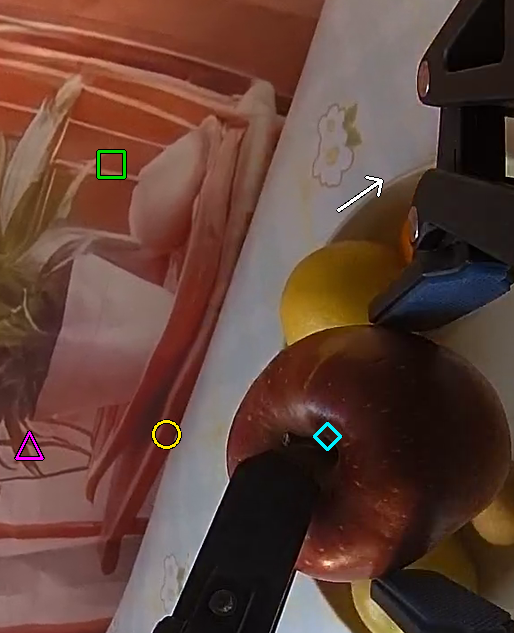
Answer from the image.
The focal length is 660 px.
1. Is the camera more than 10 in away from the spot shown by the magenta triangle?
yes
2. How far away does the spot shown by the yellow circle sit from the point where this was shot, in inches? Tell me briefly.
It's roughly 22.0 in from the lens.
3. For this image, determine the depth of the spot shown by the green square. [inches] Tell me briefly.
That's 16.7 in.
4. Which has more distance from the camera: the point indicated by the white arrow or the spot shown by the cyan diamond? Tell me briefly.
Farther: the point indicated by the white arrow
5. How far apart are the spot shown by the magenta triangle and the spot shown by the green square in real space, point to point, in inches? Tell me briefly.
Approximately 9.0 in.
